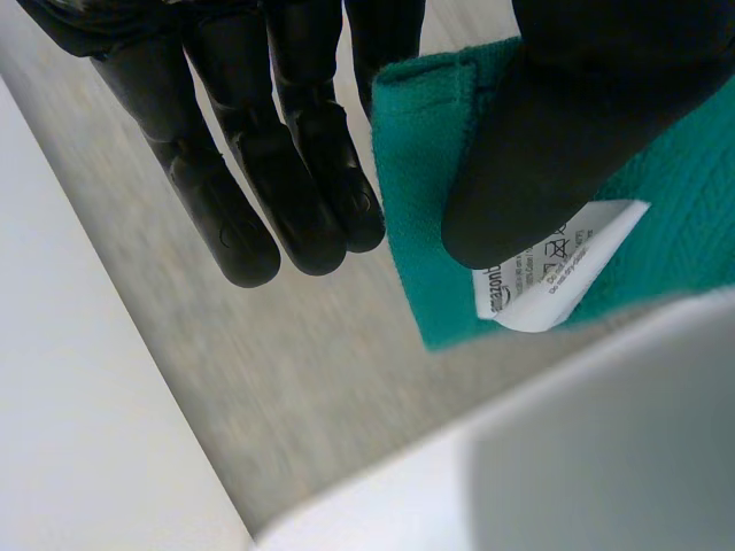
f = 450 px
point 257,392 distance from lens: 61 centimetres
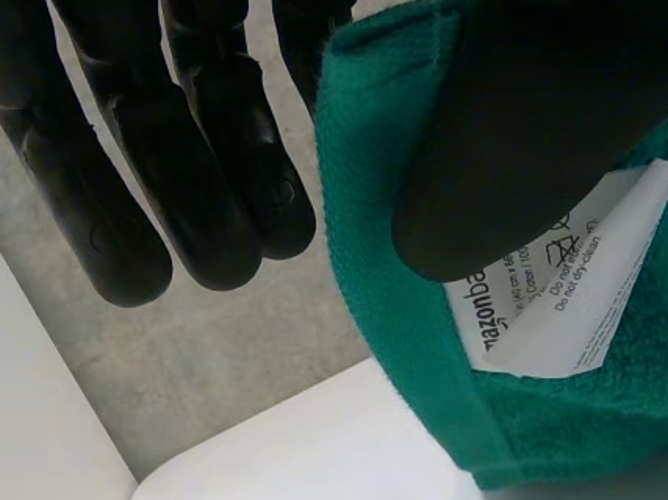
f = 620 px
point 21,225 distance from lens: 62 centimetres
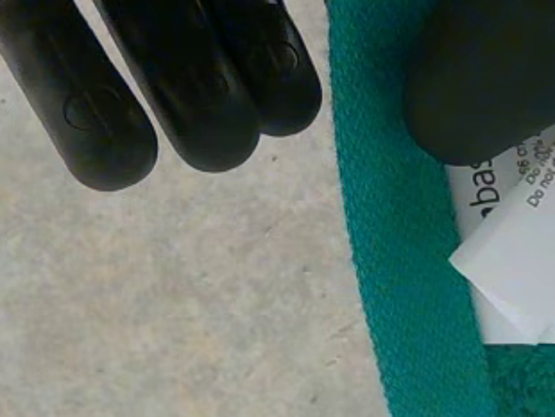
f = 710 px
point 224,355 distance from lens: 66 centimetres
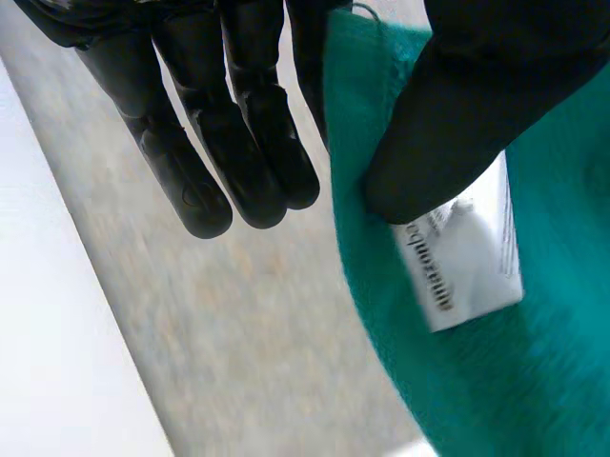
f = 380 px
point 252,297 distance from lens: 71 centimetres
